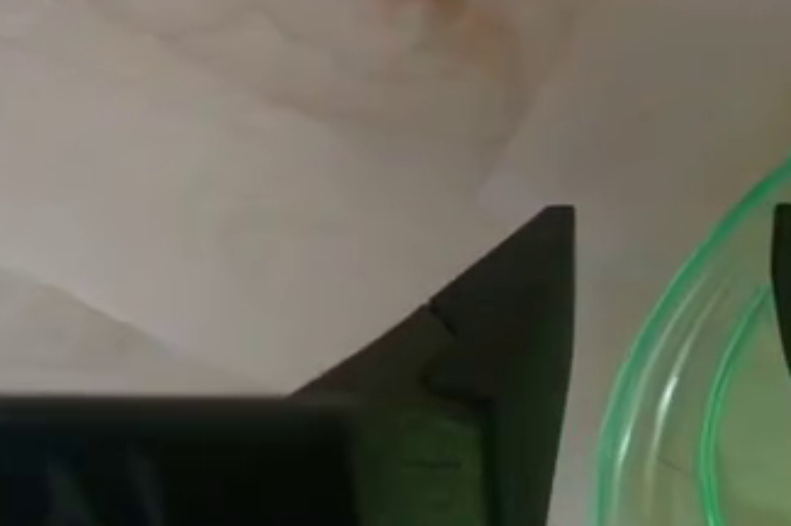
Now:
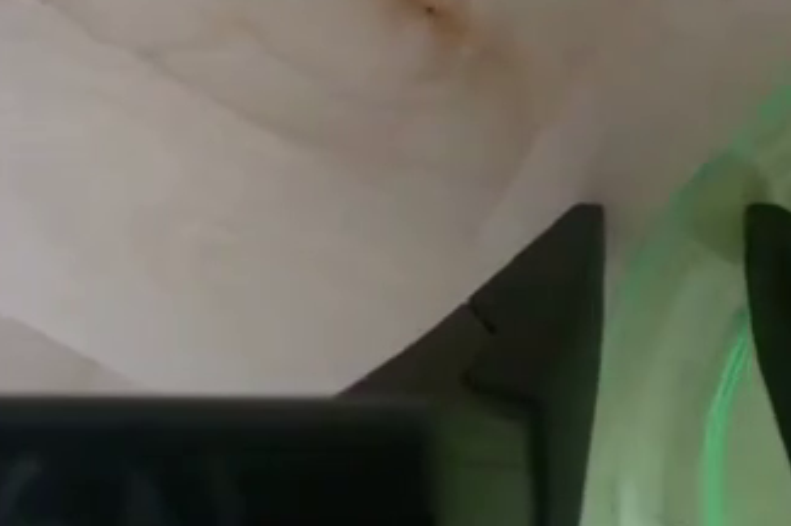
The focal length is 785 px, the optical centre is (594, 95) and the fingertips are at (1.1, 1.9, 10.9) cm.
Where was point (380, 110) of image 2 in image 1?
[385, 82]
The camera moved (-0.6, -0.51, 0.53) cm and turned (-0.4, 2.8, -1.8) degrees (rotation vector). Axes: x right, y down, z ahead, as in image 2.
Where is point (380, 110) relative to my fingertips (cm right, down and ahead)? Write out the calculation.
In image 1: (385, 82)
Lens distortion: small
Corrected for the turn = (385, 82) rotated by (0.4, -2.8, 1.8) degrees = (344, 69)
Shift in y = 69 - 110 = -41 px
Pixels from centre = 69 - 95 = -26 px
Depth = (focal length * move down - pixels from centre * move ahead) / shift = (785 * (-0.51) - (-26) * 0.53) / (-41) = (-400.35 - (-13.78)) / (-41) = -386.57 / (-41) = 9.4 cm
Right of the camera = (x - centre x) * depth / focal length = (380 - 594) * 9.4 / 785 = -2.6 cm
Down from the camera = (y - centre y) * depth / focal length = (110 - 95) * 9.4 / 785 = 0.2 cm
Offset = (right, down, depth) - fingertips = (-2.6, 0.2, 9.4) - (1.1, 1.9, 10.9) = (-3.7, -1.7, -1.5) cm
Between the fingers? no
